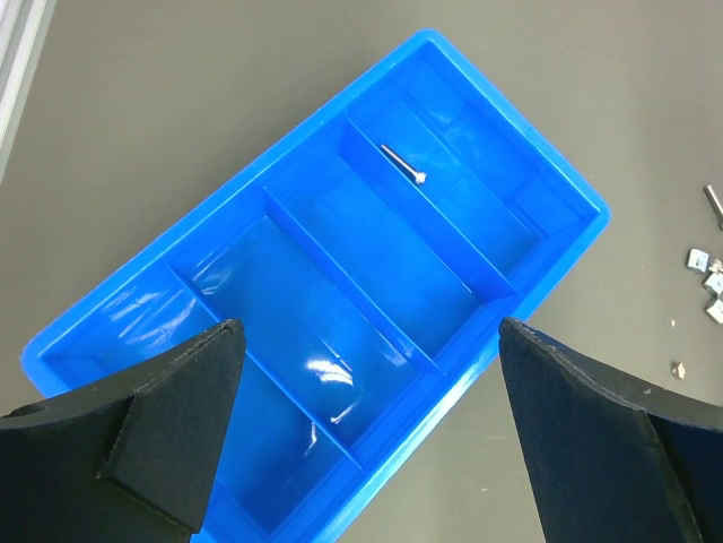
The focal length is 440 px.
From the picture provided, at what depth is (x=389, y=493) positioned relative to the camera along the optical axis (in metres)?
0.340

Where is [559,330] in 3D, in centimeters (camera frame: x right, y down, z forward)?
(17.1, 5.2, 38.9)

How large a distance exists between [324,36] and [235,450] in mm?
362

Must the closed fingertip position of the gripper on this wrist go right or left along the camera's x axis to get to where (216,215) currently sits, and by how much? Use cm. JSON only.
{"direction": "left", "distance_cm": 9.7}

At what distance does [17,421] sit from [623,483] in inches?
3.86

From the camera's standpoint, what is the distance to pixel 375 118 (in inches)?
14.95

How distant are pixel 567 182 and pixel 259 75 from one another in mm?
273

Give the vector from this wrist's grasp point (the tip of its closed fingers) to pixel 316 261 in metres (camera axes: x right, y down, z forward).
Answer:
(-0.040, -0.027, 0.196)

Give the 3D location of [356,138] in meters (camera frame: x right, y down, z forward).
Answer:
(-0.008, -0.102, 0.337)

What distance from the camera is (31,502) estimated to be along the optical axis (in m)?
0.060

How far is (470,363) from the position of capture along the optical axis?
0.281 m

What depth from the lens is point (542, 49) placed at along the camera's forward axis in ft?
1.457

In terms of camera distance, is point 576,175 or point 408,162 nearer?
point 576,175

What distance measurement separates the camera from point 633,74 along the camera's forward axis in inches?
18.05

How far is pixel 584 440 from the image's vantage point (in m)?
0.089

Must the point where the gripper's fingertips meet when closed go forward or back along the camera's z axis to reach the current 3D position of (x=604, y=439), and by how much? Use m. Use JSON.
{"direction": "back", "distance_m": 0.068}

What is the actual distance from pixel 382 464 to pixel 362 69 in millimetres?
333

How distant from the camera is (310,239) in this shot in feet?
1.029

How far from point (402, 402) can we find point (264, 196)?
0.604ft

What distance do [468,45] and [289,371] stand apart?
349 mm

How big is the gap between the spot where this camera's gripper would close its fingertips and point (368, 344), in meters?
0.209

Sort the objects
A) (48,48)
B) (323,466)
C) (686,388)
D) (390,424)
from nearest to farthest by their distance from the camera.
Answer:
(390,424)
(323,466)
(48,48)
(686,388)

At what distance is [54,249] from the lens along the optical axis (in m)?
0.331

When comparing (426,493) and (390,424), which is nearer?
(390,424)

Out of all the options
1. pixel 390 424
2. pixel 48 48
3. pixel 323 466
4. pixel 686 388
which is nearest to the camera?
pixel 390 424

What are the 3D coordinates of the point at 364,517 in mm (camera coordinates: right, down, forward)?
(-2, 187, 334)
